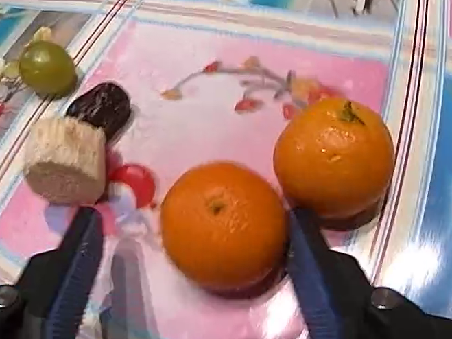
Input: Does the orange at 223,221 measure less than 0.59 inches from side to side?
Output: no
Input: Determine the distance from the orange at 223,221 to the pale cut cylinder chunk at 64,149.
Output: ~2.4 inches
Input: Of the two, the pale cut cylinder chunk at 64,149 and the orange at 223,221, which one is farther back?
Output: the pale cut cylinder chunk
